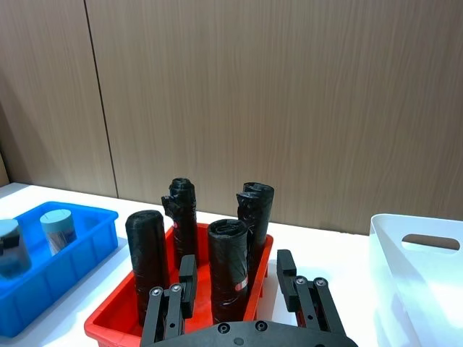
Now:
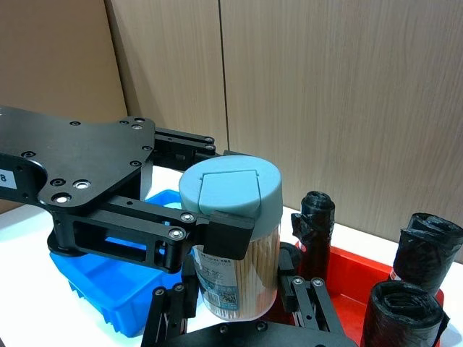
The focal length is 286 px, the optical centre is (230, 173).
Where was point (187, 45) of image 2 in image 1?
[62, 65]
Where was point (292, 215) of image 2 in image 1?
[162, 197]
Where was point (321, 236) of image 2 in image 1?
[187, 211]
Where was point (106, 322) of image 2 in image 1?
out of view
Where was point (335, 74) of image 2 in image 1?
[193, 92]
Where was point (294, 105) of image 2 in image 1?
[165, 118]
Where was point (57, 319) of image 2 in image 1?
out of view
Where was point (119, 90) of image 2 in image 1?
out of view
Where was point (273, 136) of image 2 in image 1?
[151, 145]
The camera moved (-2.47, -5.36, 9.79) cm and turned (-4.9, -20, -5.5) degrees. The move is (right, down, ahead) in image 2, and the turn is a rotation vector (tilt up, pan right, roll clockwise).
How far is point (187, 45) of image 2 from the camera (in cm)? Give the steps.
Same point in image 1: (62, 65)
Lens distortion: small
Corrected for the turn = (62, 65) rotated by (4.9, 20, 5.5) degrees = (185, 41)
Shift in y = 41 - 45 = -4 px, too small to triangulate
Depth ~ 63.1 cm
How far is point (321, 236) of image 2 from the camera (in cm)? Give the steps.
Same point in image 1: (187, 211)
Lens distortion: small
Corrected for the turn = (187, 211) rotated by (4.9, 20, 5.5) degrees = (285, 187)
Shift in y = 187 - 236 = -49 px
Pixels from centre = 187 - 173 = 14 px
Depth = (focal length * move down - pixels from centre * move ahead) / shift = (286 * (-5.36) - 14 * 9.79) / (-49) = (-1532.96 - 137.06) / (-49) = -1670.02 / (-49) = 34.1 cm
